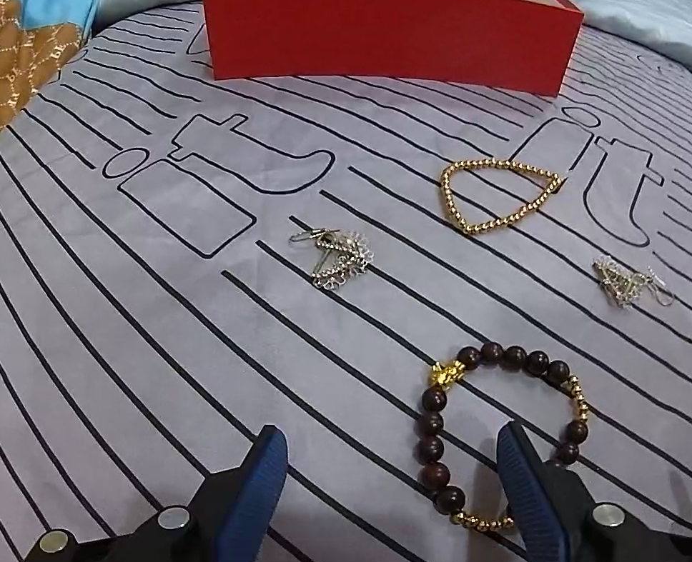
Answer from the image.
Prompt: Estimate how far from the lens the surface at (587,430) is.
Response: Roughly 11.8 centimeters.

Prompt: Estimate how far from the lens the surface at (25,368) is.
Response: Roughly 13.5 centimeters.

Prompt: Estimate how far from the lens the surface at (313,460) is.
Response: Roughly 12.0 centimeters.

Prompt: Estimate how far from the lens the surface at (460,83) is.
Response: Roughly 25.1 centimeters.

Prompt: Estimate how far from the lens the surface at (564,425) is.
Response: Roughly 12.3 centimeters.

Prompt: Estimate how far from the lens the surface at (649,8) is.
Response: Roughly 41.3 centimeters.

